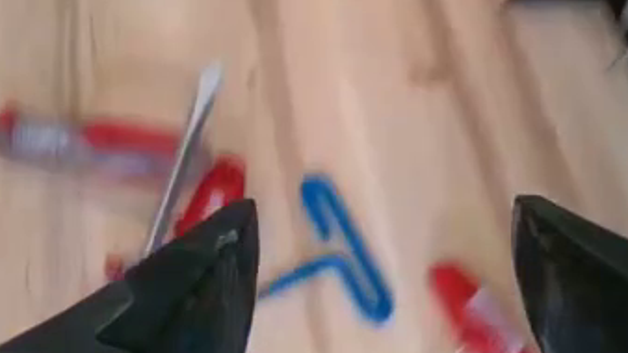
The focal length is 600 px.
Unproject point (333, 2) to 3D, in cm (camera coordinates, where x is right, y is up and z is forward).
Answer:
(1.2, 10.5, 35.6)

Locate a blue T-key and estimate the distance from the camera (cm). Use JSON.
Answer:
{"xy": [337, 251], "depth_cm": 30.3}

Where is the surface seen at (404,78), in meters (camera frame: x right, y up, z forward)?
(0.053, 0.058, 0.349)

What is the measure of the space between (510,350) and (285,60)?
0.618 feet

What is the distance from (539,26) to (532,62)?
0.104 feet

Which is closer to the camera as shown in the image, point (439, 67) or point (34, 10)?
point (34, 10)

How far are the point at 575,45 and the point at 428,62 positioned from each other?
11.4cm

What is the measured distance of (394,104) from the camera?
13.46 inches

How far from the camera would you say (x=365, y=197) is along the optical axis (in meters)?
0.32

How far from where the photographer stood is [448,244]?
32.1 cm

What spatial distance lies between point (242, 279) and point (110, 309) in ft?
0.09

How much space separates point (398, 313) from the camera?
0.989 feet

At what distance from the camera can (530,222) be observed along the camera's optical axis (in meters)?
0.10

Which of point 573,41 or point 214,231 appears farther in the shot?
point 573,41

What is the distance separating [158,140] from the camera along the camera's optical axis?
0.958 ft

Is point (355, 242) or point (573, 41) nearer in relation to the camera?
point (355, 242)

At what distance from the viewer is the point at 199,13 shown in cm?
33.0

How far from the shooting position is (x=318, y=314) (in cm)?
29.1
